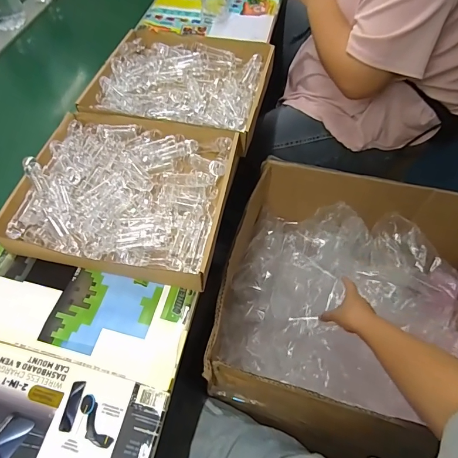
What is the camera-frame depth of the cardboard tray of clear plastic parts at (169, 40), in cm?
69.6
